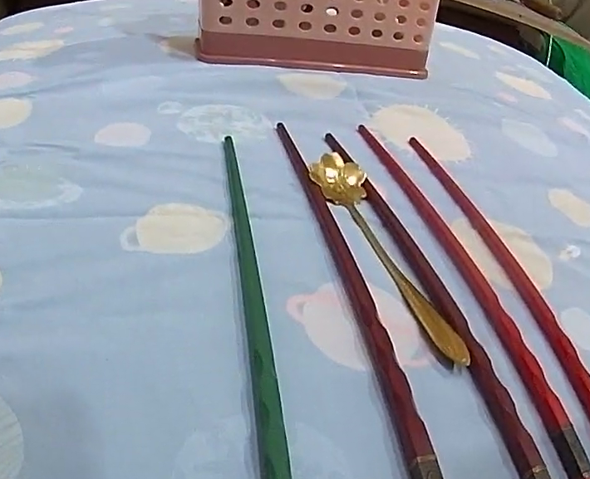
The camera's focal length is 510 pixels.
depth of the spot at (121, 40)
395 millimeters
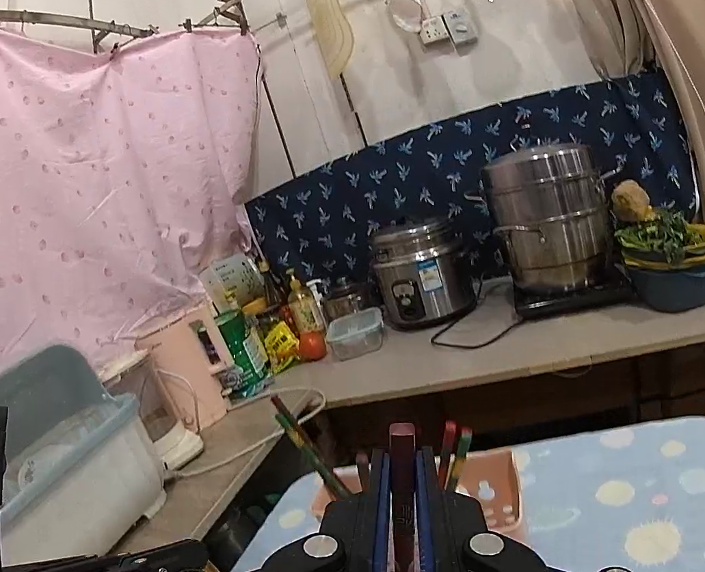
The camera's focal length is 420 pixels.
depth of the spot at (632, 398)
759 millimeters
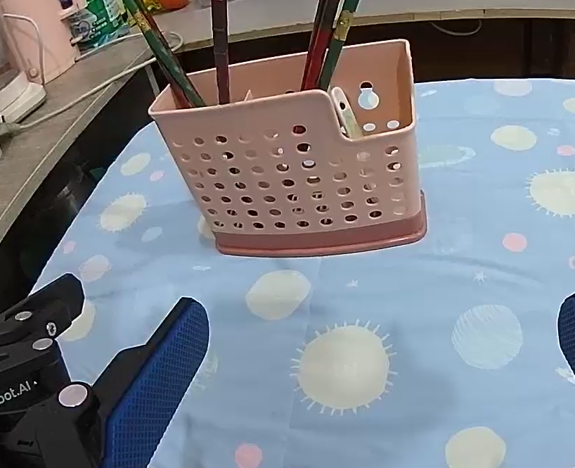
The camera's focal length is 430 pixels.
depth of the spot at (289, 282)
347 millimeters
